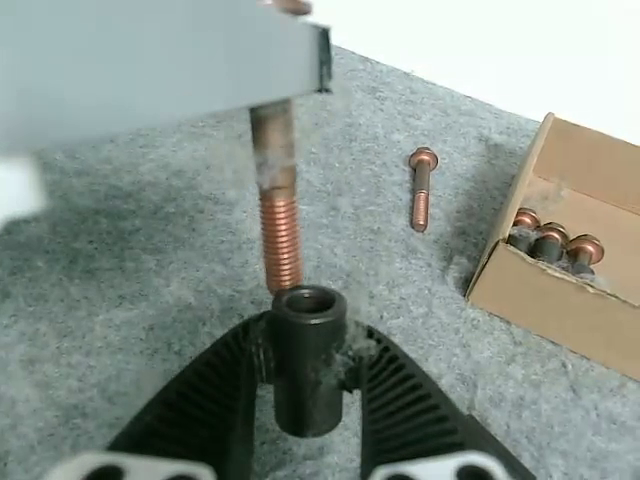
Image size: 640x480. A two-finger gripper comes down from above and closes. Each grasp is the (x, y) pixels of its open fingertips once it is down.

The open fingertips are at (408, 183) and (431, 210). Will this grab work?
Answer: No

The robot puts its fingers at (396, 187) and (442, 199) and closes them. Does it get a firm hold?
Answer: Yes

